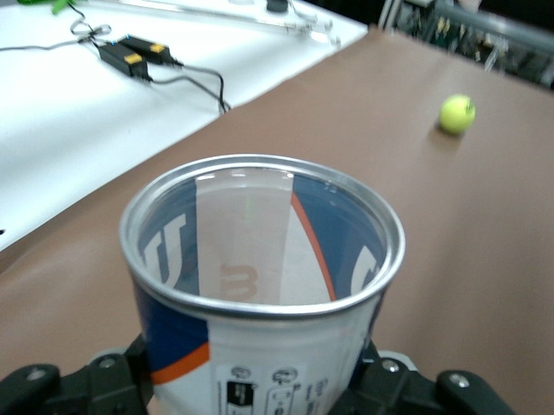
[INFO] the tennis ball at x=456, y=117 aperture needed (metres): 0.07
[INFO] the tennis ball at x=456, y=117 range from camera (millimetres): 663
